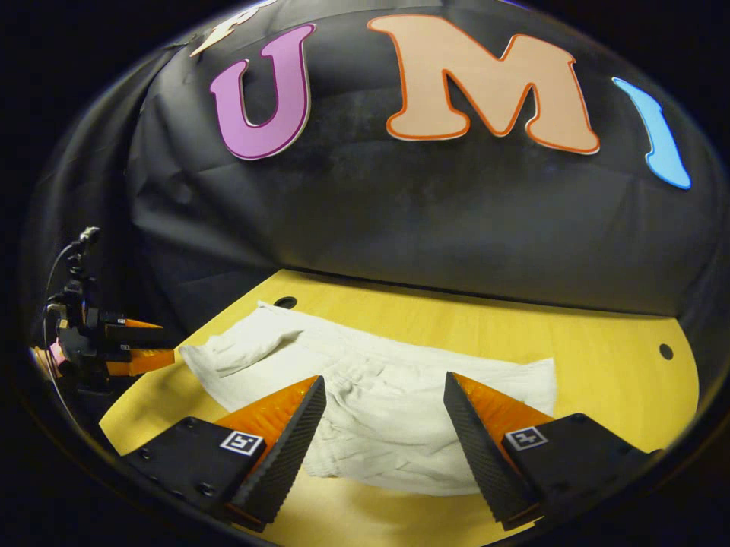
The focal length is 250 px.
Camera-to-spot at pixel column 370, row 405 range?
27.7 centimetres.

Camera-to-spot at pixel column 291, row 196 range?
43.5 centimetres.

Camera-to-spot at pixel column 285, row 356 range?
36.6 centimetres.

